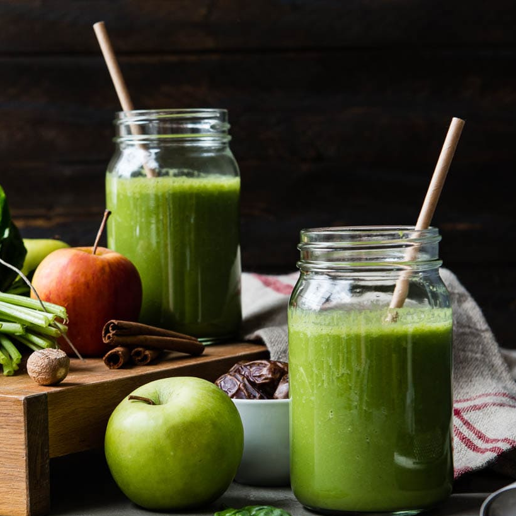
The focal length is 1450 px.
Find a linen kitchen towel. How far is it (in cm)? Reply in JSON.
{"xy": [480, 384], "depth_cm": 86.8}
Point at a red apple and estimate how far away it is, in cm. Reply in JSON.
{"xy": [89, 293], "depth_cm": 84.1}
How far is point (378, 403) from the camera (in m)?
0.700
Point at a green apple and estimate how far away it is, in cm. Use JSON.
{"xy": [174, 443], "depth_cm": 71.6}
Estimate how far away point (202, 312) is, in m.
0.893
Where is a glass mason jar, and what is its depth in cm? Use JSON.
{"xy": [370, 372], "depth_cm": 70.0}
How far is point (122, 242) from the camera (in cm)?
89.6
